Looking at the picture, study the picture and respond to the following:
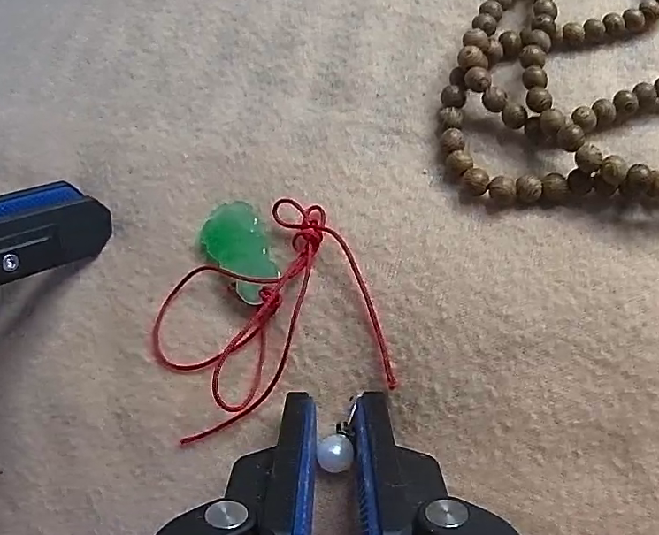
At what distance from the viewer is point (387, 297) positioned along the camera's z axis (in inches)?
5.10

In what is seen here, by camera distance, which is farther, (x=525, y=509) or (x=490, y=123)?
(x=490, y=123)

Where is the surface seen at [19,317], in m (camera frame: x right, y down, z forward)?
(-0.106, 0.017, 0.165)

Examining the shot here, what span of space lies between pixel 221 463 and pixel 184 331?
0.037 m

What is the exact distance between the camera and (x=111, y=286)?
15.5 cm

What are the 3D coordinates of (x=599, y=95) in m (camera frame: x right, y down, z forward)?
(0.071, -0.046, 0.126)

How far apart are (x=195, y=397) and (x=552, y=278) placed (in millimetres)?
94

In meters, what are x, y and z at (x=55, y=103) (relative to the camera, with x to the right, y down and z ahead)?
(-0.108, -0.064, 0.188)

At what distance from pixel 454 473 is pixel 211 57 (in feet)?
0.474

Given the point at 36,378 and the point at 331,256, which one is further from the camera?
the point at 36,378

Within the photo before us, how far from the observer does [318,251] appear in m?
0.137

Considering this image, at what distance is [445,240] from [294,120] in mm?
56

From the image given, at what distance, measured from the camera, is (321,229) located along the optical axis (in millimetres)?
137

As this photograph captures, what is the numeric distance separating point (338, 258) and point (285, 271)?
0.046 ft

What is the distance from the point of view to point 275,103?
15.5 cm

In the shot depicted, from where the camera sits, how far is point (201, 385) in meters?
0.138

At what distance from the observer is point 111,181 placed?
16.7cm

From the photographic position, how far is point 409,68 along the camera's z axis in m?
0.145

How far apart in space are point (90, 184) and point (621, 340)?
164 millimetres

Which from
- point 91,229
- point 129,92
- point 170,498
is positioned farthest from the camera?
point 129,92

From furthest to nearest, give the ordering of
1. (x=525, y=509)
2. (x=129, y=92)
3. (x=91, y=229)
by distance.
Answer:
(x=129, y=92)
(x=91, y=229)
(x=525, y=509)

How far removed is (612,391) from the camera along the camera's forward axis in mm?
108

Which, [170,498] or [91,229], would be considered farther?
[91,229]
